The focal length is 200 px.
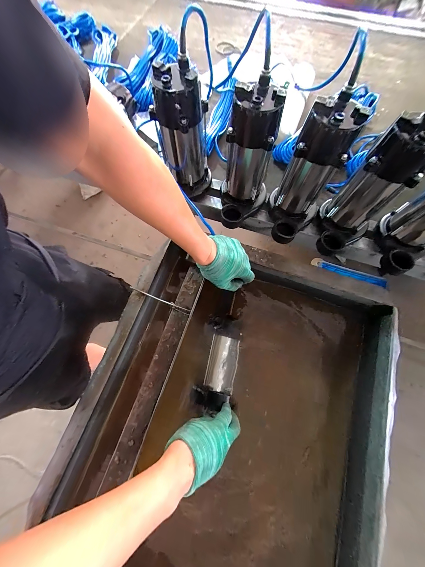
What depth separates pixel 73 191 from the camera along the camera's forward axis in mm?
1560

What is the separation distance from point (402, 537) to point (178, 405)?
54.29 inches

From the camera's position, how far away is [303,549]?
0.42 m

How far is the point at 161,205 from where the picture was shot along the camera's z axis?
280 mm

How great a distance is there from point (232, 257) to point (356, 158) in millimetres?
489

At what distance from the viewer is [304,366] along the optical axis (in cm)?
54.3

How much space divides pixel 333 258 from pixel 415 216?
18.6 centimetres

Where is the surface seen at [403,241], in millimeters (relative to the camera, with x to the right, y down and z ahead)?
(447, -99, 473)

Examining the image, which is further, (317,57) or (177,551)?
(317,57)

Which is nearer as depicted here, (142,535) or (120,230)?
(142,535)

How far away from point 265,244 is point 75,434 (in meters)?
0.62

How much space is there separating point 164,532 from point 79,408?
35.8 cm

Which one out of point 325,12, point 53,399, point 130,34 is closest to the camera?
point 53,399

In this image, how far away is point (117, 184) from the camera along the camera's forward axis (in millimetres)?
247

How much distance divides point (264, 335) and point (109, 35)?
4.156 ft

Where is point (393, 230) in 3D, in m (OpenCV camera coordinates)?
(0.422, -0.124, 0.469)

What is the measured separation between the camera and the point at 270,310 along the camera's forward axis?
573 mm

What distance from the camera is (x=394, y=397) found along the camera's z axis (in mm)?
428

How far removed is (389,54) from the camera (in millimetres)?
877

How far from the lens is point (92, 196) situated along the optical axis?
1.55 m

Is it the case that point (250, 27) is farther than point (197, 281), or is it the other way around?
point (250, 27)

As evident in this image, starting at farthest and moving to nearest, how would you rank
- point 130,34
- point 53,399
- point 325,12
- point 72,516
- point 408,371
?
point 408,371, point 130,34, point 325,12, point 53,399, point 72,516

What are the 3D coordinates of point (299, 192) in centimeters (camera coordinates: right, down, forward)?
(19.9, -20.7, 45.9)
